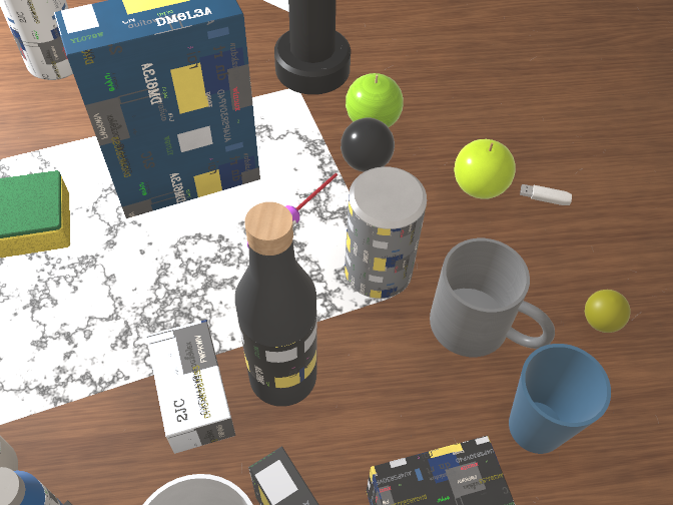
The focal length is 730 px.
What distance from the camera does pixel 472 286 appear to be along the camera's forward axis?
69.6cm

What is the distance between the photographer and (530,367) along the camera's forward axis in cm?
57.8

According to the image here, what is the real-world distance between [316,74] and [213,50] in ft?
0.723

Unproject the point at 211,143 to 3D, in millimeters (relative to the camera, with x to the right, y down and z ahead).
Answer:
(-120, -104, 703)

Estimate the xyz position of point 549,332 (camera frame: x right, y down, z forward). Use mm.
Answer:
(179, 67, 612)

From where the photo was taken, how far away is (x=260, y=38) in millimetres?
899

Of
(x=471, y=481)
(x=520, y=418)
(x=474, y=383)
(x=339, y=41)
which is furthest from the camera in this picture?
(x=339, y=41)

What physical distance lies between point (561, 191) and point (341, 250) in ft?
0.794

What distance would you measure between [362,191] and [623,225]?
12.17 inches

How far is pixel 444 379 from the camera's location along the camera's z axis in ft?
2.139

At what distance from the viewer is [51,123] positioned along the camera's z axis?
0.813 metres

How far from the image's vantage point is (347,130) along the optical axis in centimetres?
75.5

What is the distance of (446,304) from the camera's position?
622 millimetres

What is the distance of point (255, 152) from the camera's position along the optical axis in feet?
2.420

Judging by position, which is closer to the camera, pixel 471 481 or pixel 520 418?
pixel 471 481

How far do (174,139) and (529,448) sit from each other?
41.8 centimetres

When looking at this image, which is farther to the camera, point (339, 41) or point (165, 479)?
point (339, 41)
